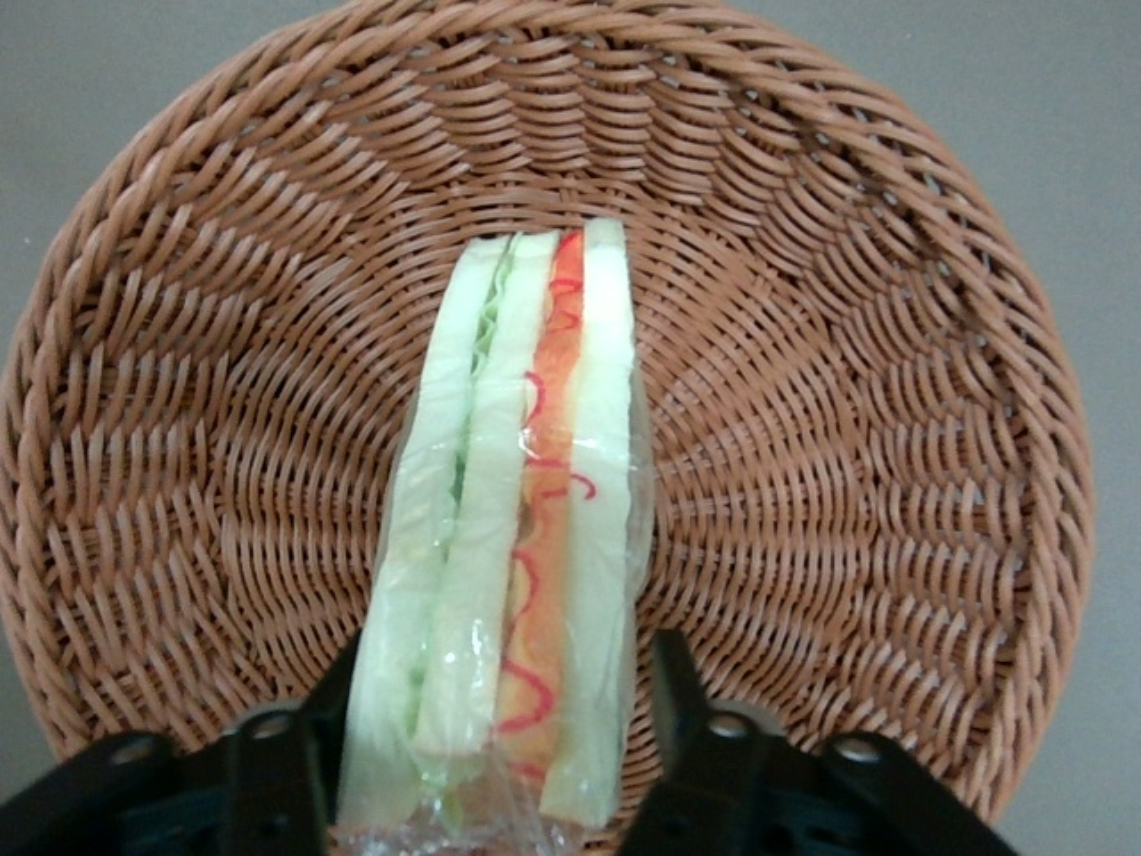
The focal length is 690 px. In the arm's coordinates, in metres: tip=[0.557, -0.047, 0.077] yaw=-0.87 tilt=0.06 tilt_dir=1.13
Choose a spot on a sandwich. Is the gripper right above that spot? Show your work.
Sandwich: at (508, 571)
Spot straight below the gripper: (524, 658)
Error right in the picture ≈ 0.001 m
Error up in the picture ≈ 0.031 m
Picture right, in the arm's axes = (cos(yaw), sin(yaw)) = (cos(-0.87), sin(-0.87)) = (0.645, -0.764)
Picture up, in the arm's axes = (-sin(yaw), cos(yaw)) = (0.764, 0.645)
Move = error right · picture right + error up · picture up = 0.001 · (0.645, -0.764) + 0.031 · (0.764, 0.645) = (0.024, 0.019) m
Target = tip + move = (0.557, -0.047) + (0.024, 0.019) = (0.581, -0.028) m
Distance to move = √(0.024² + 0.019²) = 0.031 m
Lined up (within 0.02 m)? 0.031 ≥ 0.02, so no
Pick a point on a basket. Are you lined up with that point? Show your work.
Basket: at (856, 357)
Spot straight below the gripper: (524, 658)
Error right in the picture ≈ 0.099 m
Error up in the picture ≈ 0.069 m
Picture right, in the arm's axes = (cos(yaw), sin(yaw)) = (cos(-0.87), sin(-0.87)) = (0.645, -0.764)
Picture up, in the arm's axes = (-sin(yaw), cos(yaw)) = (0.764, 0.645)
Move = error right · picture right + error up · picture up = 0.099 · (0.645, -0.764) + 0.069 · (0.764, 0.645) = (0.117, -0.031) m
Target = tip + move = (0.557, -0.047) + (0.117, -0.031) = (0.674, -0.078) m
Distance to move = √(0.117² + (-0.031)²) = 0.121 m
Lined up (within 0.02 m)? 0.121 ≥ 0.02, so no
